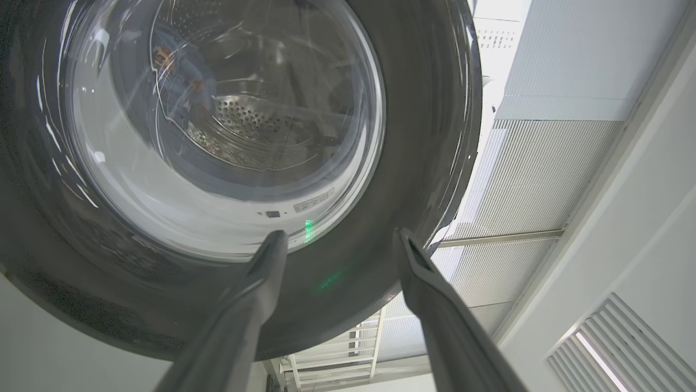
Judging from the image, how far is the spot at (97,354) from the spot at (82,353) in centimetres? 4.9
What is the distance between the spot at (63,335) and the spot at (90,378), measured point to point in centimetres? 14.1
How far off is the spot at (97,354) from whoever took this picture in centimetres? 59.4
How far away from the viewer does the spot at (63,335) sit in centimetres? 50.9
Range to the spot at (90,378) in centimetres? 56.5
